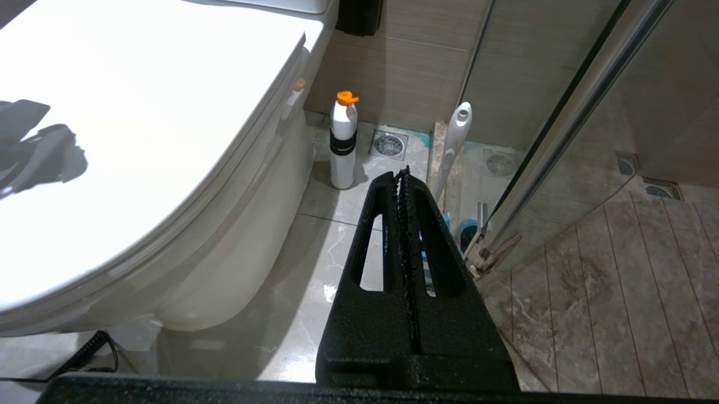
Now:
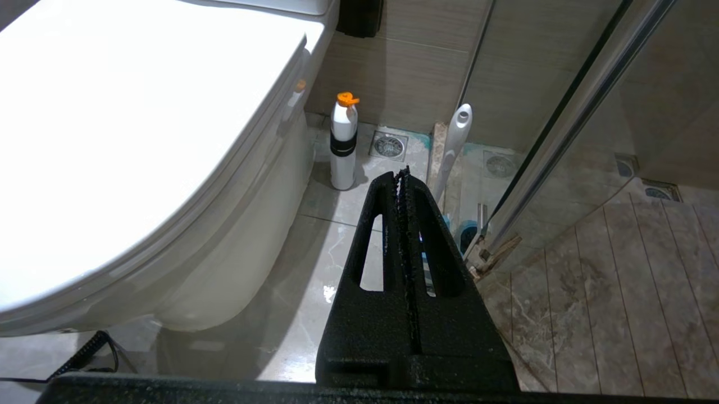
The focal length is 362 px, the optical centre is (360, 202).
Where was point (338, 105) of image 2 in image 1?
[338, 104]
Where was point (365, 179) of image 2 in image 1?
[365, 178]
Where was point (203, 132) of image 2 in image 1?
[202, 131]
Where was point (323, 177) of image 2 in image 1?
[323, 176]
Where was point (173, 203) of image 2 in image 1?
[172, 203]
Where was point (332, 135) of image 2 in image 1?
[332, 134]
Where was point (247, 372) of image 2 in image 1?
[248, 372]
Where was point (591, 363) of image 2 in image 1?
[591, 362]
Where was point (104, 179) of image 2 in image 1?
[103, 178]
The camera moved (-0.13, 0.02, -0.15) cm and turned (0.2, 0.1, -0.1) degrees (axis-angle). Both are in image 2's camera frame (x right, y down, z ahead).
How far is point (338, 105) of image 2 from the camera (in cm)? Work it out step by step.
Same point in image 1: (338, 104)
Lens distortion: small
Without the rotation = (338, 104) rotated by (-0.2, -0.1, 0.1) degrees = (338, 105)
Parallax in x = 338 − 338 = 0 px, too small to triangulate
Estimated depth ≈ 74.8 cm
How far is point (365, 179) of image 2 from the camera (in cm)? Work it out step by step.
Same point in image 1: (365, 178)
Lens distortion: small
Without the rotation = (365, 178) rotated by (-0.2, -0.1, 0.1) degrees = (364, 179)
Parallax in x = 364 − 365 = -1 px, too small to triangulate
Estimated depth ≈ 96.3 cm
